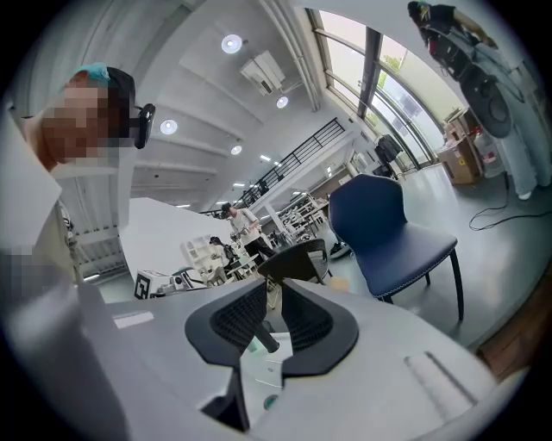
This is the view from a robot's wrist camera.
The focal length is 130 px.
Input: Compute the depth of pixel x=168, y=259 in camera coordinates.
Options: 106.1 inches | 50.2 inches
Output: 106.1 inches
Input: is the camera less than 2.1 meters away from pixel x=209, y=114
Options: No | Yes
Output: No
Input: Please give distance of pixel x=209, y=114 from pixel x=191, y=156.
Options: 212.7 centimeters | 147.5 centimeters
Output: 212.7 centimeters
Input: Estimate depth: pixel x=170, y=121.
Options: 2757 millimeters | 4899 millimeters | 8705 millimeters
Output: 2757 millimeters
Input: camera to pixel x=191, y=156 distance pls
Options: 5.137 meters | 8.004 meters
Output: 5.137 meters
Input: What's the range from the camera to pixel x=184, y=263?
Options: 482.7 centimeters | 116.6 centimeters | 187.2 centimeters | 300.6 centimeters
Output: 300.6 centimeters
